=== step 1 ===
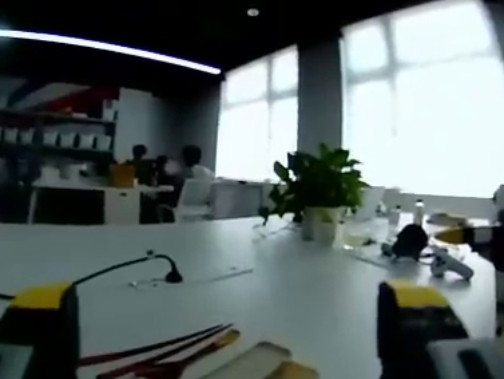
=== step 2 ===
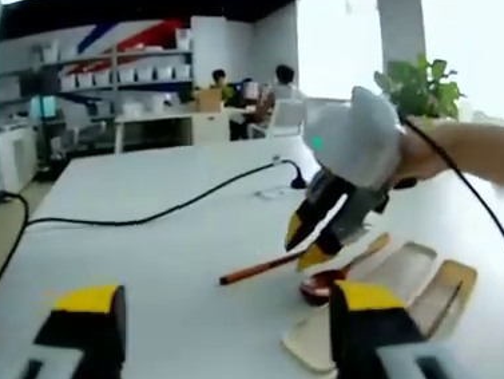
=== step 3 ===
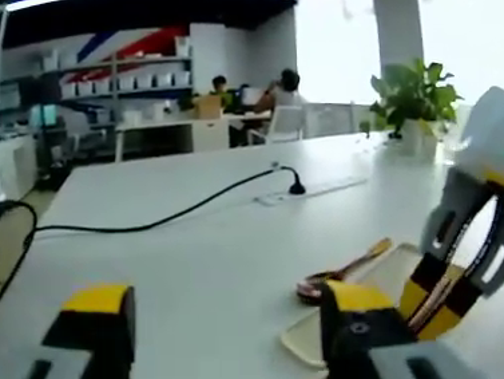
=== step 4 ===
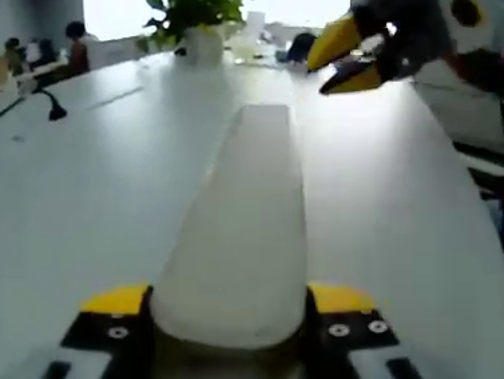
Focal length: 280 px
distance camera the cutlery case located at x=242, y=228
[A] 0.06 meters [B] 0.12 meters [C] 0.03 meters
B
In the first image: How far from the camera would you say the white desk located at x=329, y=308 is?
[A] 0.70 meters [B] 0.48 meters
B
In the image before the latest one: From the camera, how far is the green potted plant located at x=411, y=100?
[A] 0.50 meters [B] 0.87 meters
B
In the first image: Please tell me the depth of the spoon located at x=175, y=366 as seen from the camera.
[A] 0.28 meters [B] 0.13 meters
A
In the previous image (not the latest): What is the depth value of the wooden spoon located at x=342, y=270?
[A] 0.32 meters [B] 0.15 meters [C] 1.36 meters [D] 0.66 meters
A
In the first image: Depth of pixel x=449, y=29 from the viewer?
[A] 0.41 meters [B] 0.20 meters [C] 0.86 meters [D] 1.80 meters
D
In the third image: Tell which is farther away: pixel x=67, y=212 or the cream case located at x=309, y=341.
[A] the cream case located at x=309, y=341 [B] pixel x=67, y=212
B
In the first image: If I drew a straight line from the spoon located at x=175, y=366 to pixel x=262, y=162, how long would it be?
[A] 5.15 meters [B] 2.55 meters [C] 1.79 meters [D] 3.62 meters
D
